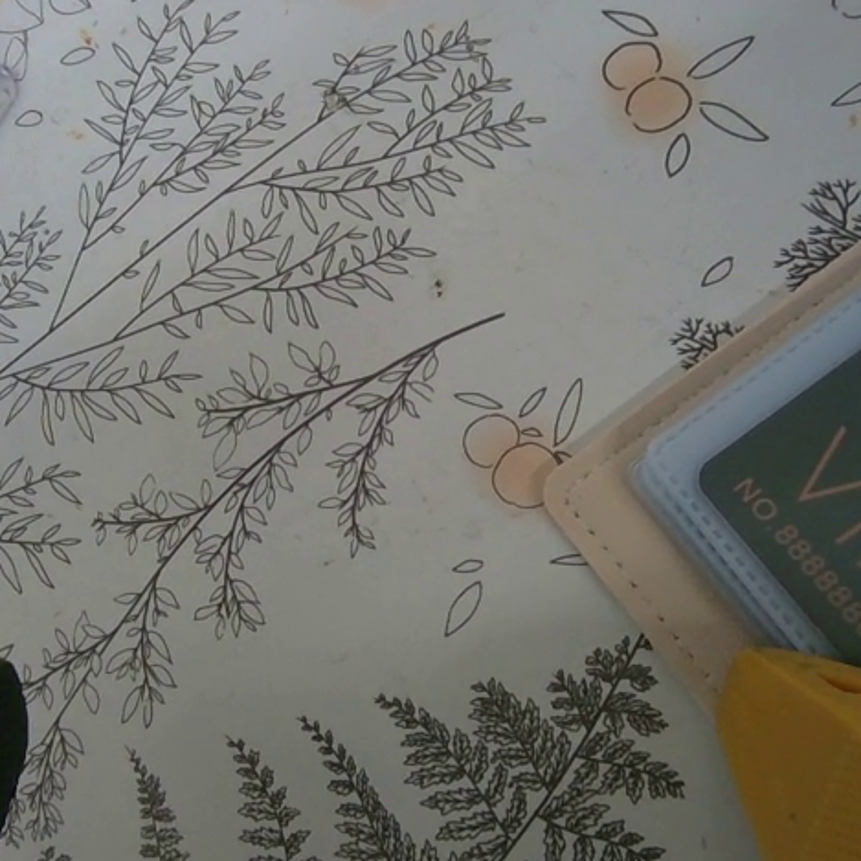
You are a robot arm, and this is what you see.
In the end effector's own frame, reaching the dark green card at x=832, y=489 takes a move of 0.058 m right, 0.025 m up and 0.009 m forward.
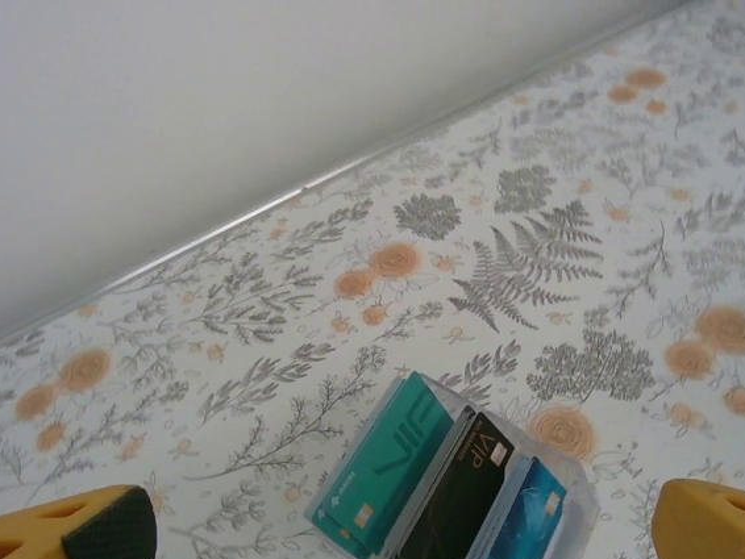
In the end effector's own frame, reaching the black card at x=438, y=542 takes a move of 0.021 m right, 0.139 m down and 0.114 m forward.
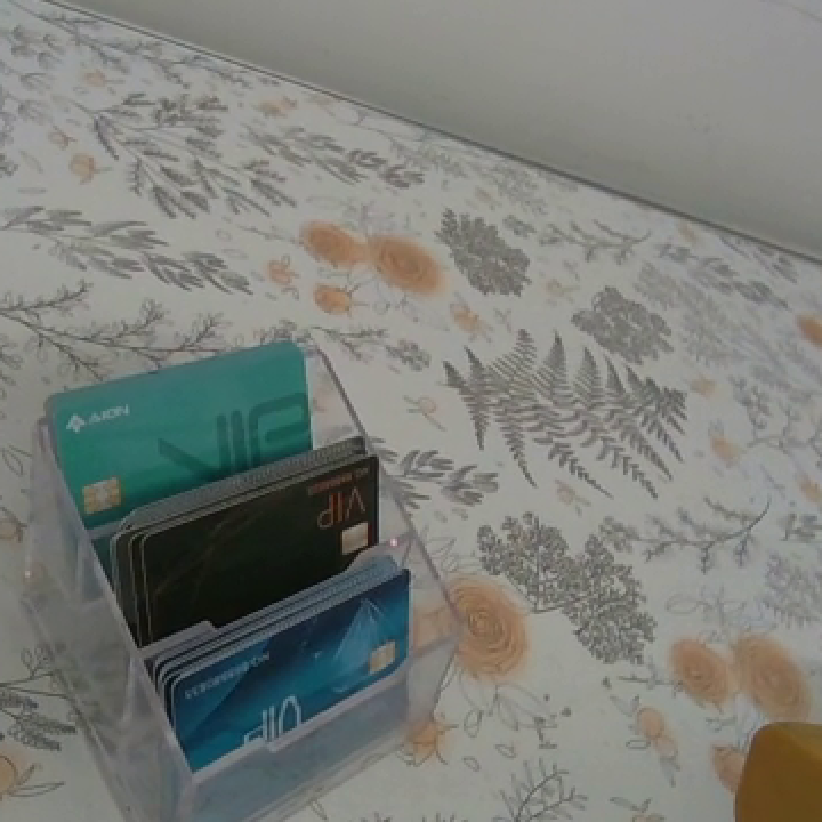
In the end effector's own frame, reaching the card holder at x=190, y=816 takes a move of 0.027 m left, 0.115 m down and 0.097 m forward.
